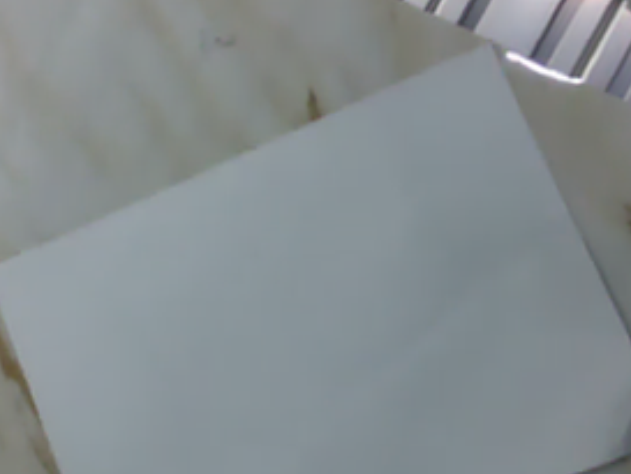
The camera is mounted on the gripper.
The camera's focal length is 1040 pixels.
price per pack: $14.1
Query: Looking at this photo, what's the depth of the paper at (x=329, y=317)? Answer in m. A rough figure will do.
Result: It's 0.54 m away.
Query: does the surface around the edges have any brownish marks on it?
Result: yes, a few
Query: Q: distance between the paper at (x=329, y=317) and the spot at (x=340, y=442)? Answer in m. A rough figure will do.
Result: Best guess: 0.06 m.
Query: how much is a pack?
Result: $14.1
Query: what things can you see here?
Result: a blank pale sheet, a cream marbled surface, and something striped and metallic-looking in the top corner.
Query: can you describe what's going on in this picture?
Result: a plain, pale sheet that looks like blank paper lies at an angle on a cream marbled surface with brownish marks. in the top right corner there's a bright patch with dark slanted stripes. the whole shot is a bit blurry.
